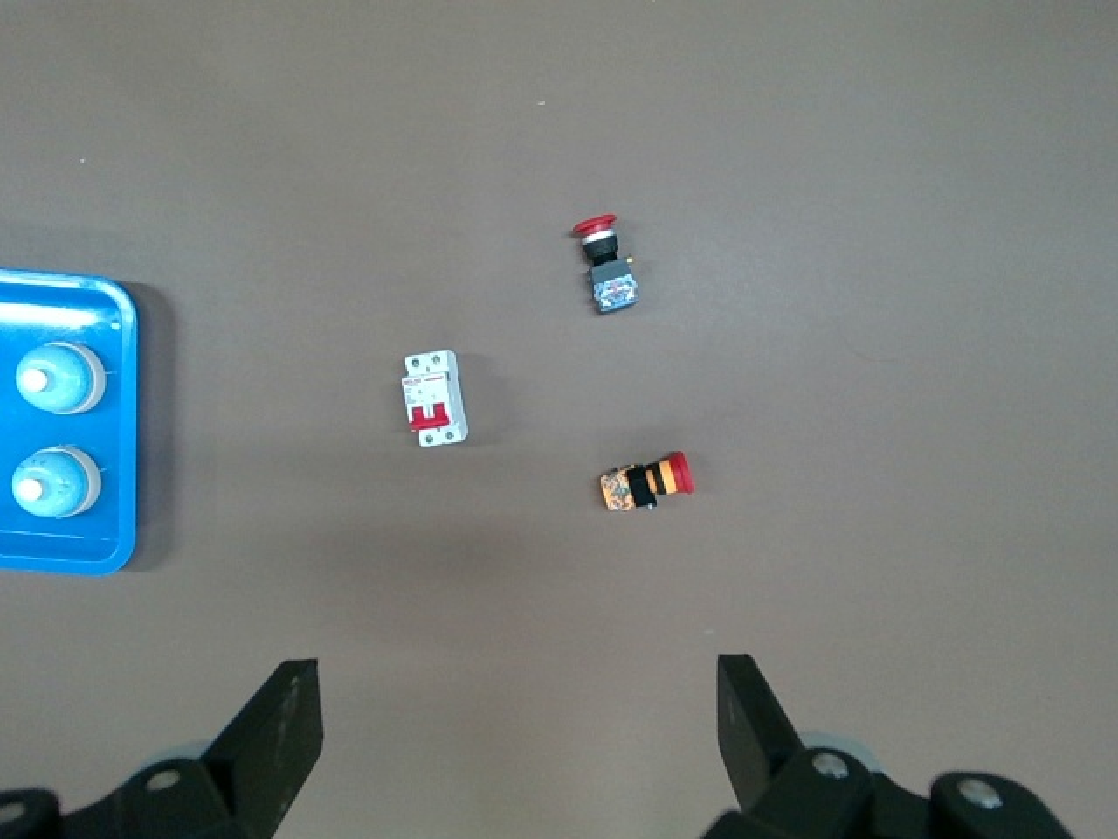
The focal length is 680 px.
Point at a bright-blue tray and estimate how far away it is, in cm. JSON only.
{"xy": [44, 306], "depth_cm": 60.1}
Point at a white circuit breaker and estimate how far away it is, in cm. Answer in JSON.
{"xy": [432, 392], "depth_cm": 54.1}
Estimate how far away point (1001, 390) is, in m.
0.60
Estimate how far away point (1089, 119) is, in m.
0.57
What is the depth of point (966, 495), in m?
0.61
